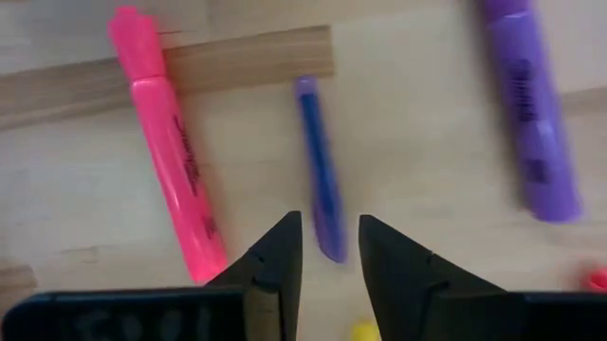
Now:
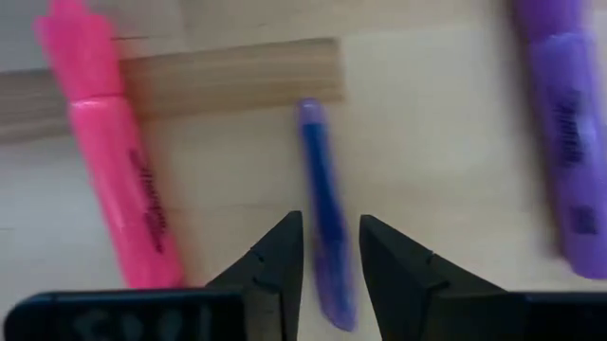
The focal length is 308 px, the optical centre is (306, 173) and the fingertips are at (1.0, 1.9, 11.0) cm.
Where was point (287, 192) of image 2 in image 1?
[291, 150]
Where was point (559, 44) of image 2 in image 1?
[512, 22]
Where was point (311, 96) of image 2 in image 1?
[308, 73]
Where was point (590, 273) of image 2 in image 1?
[544, 215]
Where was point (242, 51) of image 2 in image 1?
[254, 39]
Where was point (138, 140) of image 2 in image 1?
[178, 110]
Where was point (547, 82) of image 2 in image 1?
[503, 56]
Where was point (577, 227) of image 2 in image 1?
[533, 178]
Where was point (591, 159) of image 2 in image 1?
[542, 119]
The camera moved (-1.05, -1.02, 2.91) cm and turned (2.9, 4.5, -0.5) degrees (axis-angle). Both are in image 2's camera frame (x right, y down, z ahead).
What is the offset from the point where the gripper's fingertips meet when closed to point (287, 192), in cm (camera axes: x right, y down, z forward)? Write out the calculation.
Match in image 1: (291, 150)
Lens distortion: small
Without the rotation = (291, 150) rotated by (-2.9, -4.5, 0.5) degrees = (267, 165)
Disparity in y = 165 - 192 = -27 px
Pixels from centre = 165 - 173 = -8 px
Depth = (focal length * move down - pixels from centre * move ahead) / disparity = (308 * (-1.02) - (-8) * 2.91) / (-27) = (-314.16 - (-23.28)) / (-27) = -290.88 / (-27) = 10.8 cm
Right of the camera = (x - centre x) * depth / focal length = (287 - 306) * 10.8 / 308 = -0.7 cm
Down from the camera = (y - centre y) * depth / focal length = (192 - 173) * 10.8 / 308 = 0.7 cm
Offset = (right, down, depth) - fingertips = (-0.7, 0.7, 10.8) - (1.0, 1.9, 11.0) = (-1.7, -1.2, -0.2) cm
Would closing now pinch that exact spot? maybe
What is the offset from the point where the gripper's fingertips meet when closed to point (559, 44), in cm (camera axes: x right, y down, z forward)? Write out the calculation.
Match in image 1: (512, 22)
Lens distortion: small
Without the rotation = (512, 22) rotated by (-2.9, -4.5, 0.5) degrees = (476, 49)
Disparity in x = 476 - 559 = -83 px
Pixels from centre = 476 - 306 = 170 px
Depth = (focal length * move right - pixels from centre * move ahead) / disparity = (308 * (-1.05) - 170 * 2.91) / (-83) = (-323.4 - 494.7) / (-83) = -818.1 / (-83) = 9.9 cm
Right of the camera = (x - centre x) * depth / focal length = (559 - 306) * 9.9 / 308 = 8.1 cm
Down from the camera = (y - centre y) * depth / focal length = (44 - 173) * 9.9 / 308 = -4.1 cm
Offset = (right, down, depth) - fingertips = (8.1, -4.1, 9.9) - (1.0, 1.9, 11.0) = (7.1, -6.0, -1.1) cm
Would closing now pinch that exact spot? no
